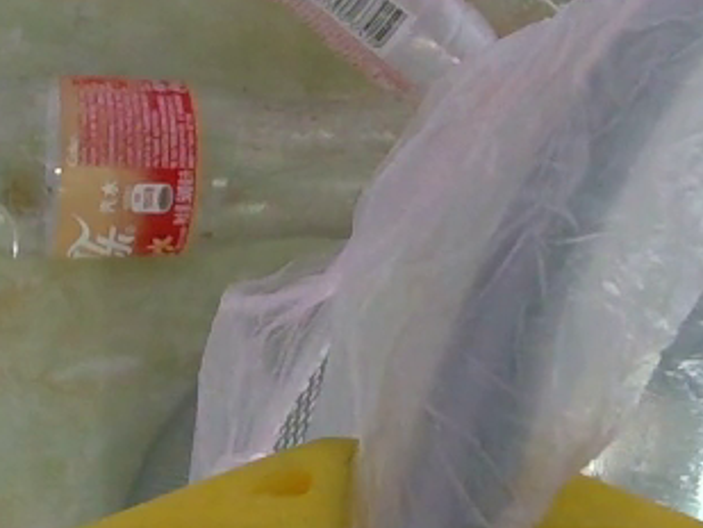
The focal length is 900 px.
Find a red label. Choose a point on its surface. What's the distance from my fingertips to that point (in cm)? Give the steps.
Where the fingertips would meet: pixel (399, 427), depth: about 9.5 cm
Red label: pixel (128, 130), depth: about 29.3 cm
Ahead = object depth - fingertip depth = 29.3 - 9.5 = 19.8 cm
Right of the fingertips: about -8.7 cm
Down from the fingertips: about -3.5 cm
Straight-line distance = sqrt(ahead^2 + right^2 + down^2) = sqrt(19.8^2 + (-8.7)^2 + (-3.5)^2) = 21.9 cm
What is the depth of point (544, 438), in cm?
7.1
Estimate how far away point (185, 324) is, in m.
0.34
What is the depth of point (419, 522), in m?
0.07
